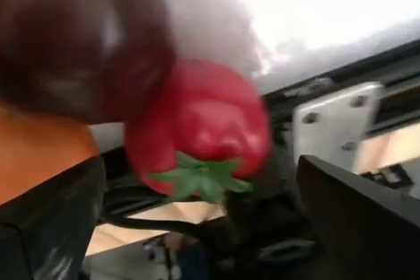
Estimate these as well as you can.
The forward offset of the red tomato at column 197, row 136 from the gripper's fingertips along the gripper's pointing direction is 0.4 inches.
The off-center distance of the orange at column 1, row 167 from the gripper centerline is 3.0 inches to the left.
